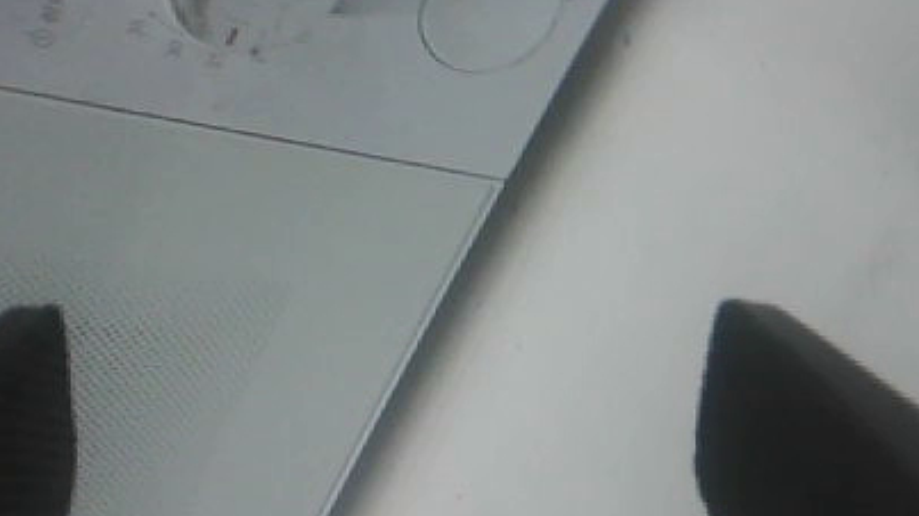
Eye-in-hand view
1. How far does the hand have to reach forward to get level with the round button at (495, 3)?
Around 0.151 meters to go.
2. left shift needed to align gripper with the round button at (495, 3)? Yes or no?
no
